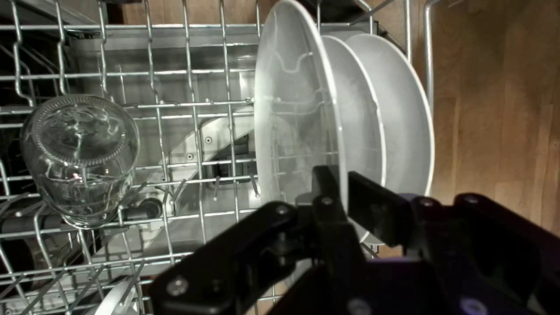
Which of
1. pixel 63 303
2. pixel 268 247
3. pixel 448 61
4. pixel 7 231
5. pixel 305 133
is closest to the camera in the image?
pixel 268 247

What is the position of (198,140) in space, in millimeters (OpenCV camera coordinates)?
(-100, -21, 384)

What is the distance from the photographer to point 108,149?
23.4 centimetres

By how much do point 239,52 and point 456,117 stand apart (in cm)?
76.2

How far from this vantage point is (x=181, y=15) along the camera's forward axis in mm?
874

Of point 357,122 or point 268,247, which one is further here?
point 357,122

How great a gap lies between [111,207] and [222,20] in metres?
0.233

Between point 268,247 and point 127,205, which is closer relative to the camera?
point 268,247

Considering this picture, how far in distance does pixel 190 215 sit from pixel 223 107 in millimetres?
140

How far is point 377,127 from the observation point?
0.220m

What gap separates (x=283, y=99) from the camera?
229 mm

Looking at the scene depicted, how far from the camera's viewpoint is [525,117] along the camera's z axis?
1.091m

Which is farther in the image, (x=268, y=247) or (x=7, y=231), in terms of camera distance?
(x=7, y=231)

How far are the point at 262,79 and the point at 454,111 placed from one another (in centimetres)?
100.4

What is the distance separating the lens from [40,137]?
21.8cm

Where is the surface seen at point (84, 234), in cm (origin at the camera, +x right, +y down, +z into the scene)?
(-22.0, 8.5, 35.6)

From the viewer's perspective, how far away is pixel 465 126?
1074mm

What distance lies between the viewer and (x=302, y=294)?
0.274 feet

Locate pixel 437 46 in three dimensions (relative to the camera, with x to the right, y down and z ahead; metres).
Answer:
(0.494, -0.356, 1.019)

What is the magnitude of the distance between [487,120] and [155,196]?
109.8 cm

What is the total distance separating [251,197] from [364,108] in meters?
0.218

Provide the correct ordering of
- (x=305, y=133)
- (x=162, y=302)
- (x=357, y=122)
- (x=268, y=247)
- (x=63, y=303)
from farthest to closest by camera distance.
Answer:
1. (x=63, y=303)
2. (x=357, y=122)
3. (x=305, y=133)
4. (x=268, y=247)
5. (x=162, y=302)

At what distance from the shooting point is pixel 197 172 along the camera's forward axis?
41.2cm
